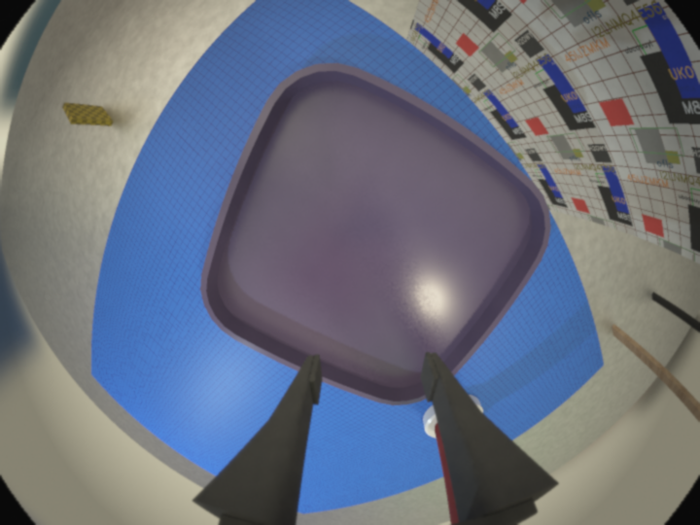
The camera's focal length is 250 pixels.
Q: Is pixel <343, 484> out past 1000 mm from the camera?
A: no
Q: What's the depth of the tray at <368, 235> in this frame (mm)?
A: roughly 232 mm
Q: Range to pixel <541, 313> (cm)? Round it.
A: roughly 25 cm
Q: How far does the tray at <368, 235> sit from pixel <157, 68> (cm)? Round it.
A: roughly 149 cm
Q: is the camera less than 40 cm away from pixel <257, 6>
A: yes
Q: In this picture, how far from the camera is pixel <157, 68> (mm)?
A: roughly 758 mm
